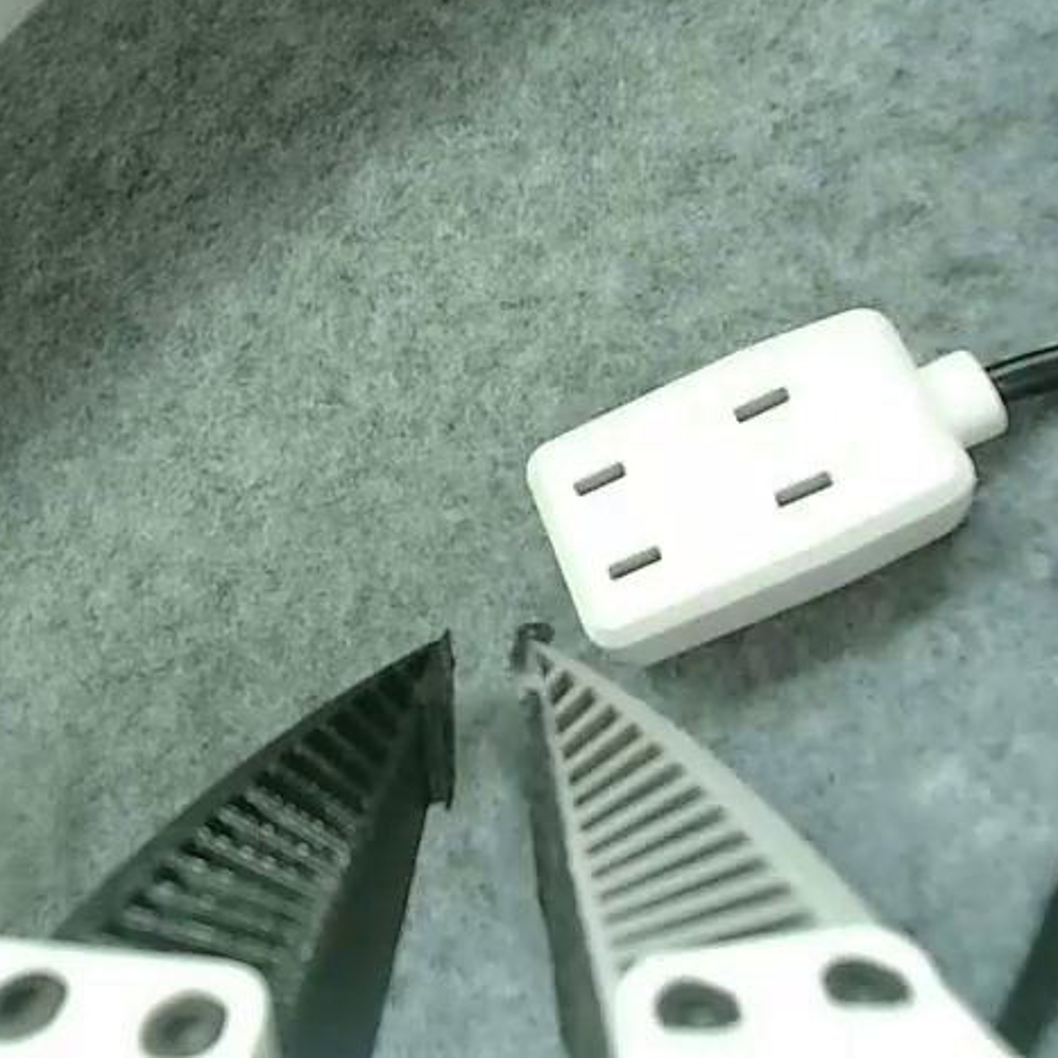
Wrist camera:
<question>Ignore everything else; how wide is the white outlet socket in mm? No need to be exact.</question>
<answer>32 mm</answer>
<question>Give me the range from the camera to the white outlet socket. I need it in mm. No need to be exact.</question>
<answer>123 mm</answer>
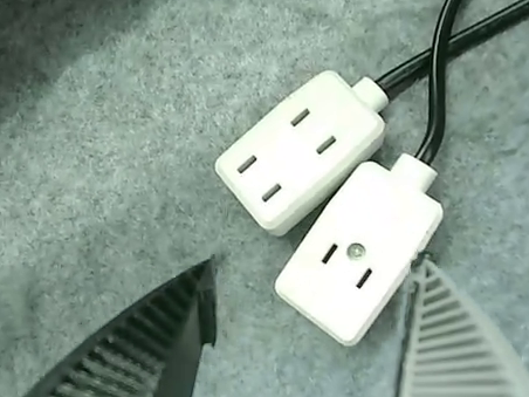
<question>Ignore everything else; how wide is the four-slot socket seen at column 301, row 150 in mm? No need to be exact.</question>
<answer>31 mm</answer>
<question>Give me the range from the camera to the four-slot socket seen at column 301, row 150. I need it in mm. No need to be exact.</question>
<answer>160 mm</answer>
